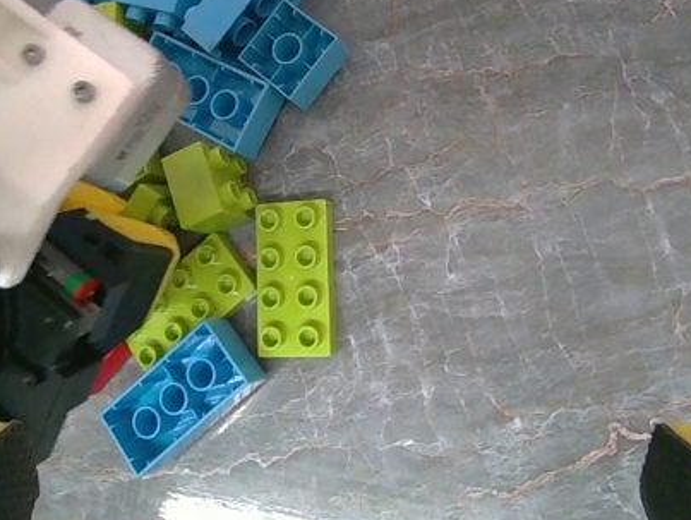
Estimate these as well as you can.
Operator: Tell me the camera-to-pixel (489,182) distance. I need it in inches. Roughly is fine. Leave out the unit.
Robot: 10
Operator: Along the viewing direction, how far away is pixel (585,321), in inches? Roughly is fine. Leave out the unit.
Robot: 10
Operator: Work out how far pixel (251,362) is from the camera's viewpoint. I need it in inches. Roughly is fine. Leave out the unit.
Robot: 11
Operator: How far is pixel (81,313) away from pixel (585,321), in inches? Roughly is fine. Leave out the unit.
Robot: 7
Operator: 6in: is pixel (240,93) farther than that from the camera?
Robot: yes
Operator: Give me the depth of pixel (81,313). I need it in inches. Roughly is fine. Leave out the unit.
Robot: 8
